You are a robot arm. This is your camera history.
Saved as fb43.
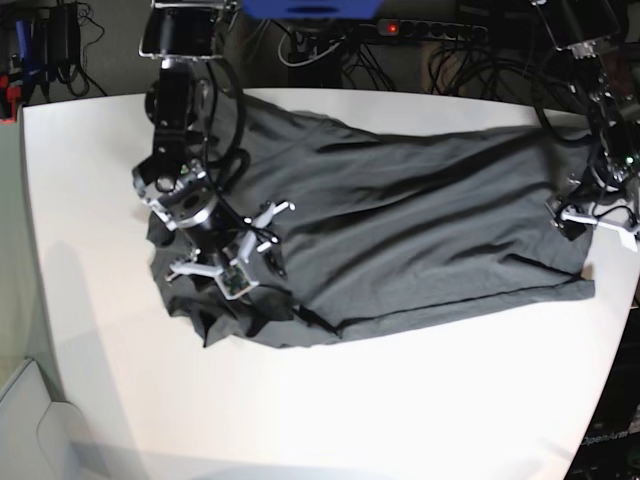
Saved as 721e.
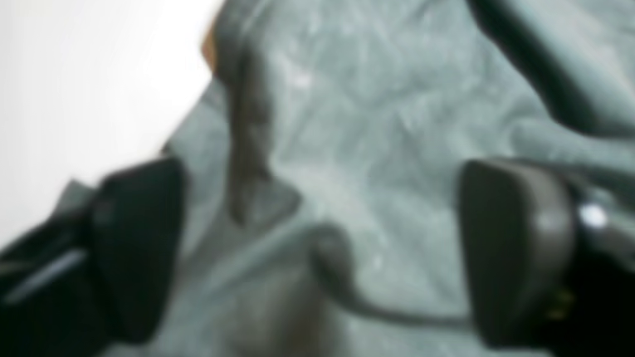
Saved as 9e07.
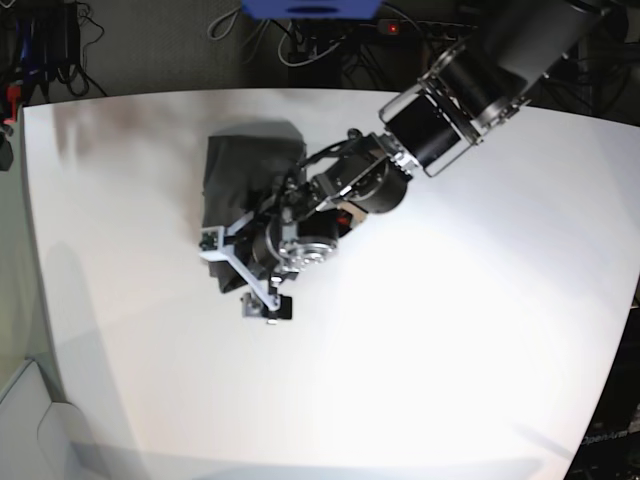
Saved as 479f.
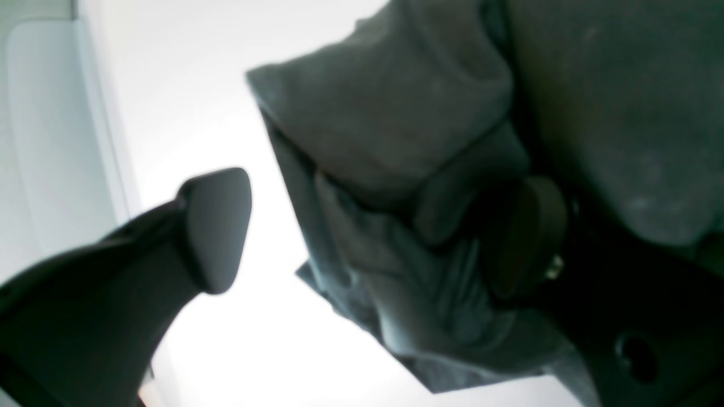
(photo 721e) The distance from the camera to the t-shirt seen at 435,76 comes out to 18cm.
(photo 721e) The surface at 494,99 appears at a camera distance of 18cm.
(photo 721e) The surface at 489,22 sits 19cm from the camera.
